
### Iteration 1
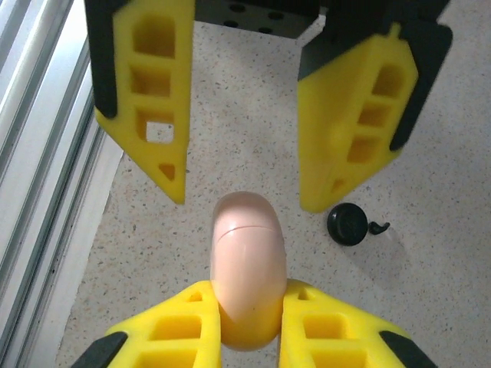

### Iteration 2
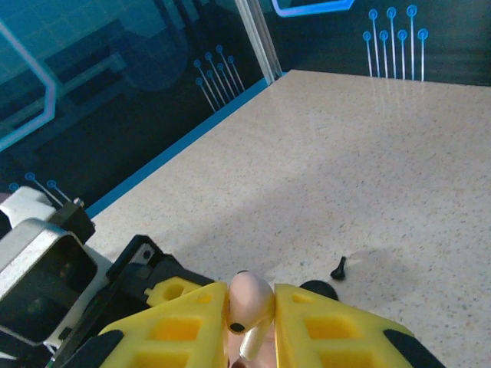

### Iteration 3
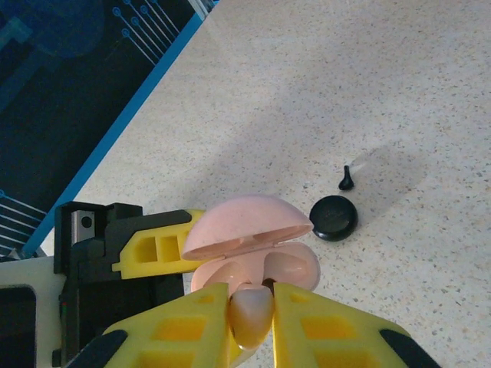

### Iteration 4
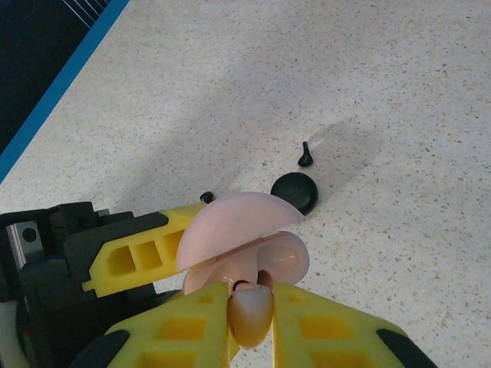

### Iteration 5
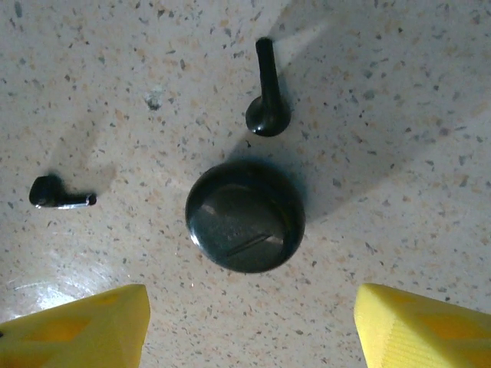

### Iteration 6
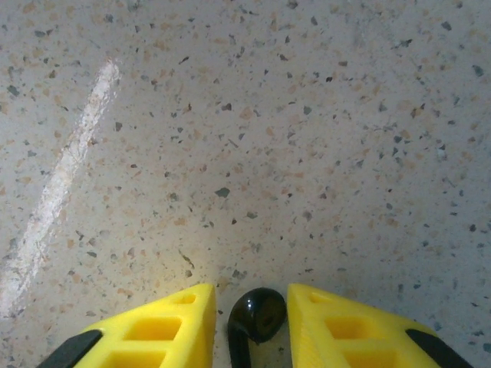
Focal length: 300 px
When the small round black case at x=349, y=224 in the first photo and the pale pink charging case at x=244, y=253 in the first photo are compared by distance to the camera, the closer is the pale pink charging case.
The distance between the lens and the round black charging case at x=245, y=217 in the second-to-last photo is twelve centimetres.
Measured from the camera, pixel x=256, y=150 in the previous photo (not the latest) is twelve centimetres away.
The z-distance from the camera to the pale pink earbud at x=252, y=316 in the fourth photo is eight centimetres.
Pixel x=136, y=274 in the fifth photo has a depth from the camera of seventeen centimetres.
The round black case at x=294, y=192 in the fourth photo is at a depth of thirty centimetres.
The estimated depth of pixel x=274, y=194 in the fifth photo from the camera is eleven centimetres.
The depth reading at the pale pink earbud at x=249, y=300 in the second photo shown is eight centimetres.
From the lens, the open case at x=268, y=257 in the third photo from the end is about eleven centimetres away.
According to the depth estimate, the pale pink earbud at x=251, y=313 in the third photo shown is eight centimetres from the camera.
